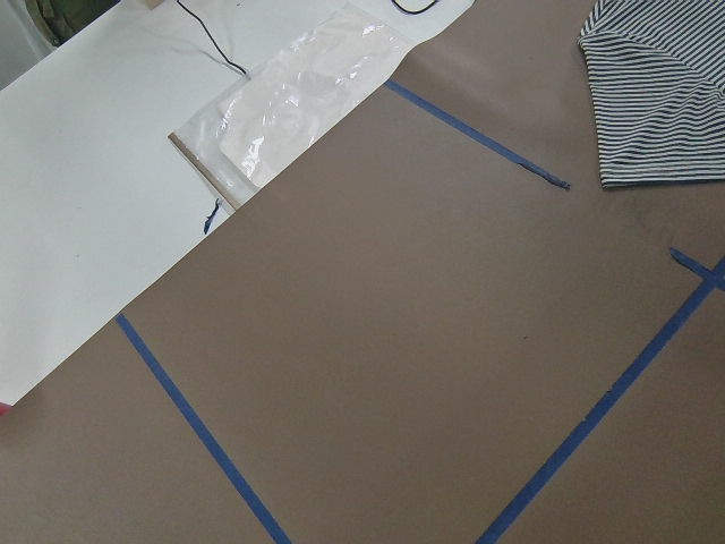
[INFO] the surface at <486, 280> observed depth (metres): 0.488
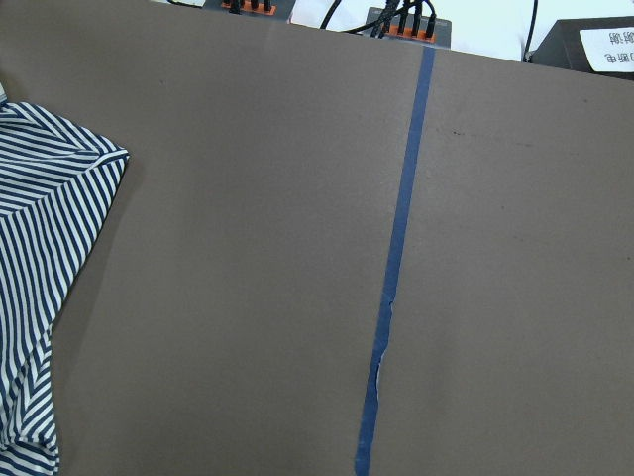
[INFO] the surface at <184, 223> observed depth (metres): 0.350
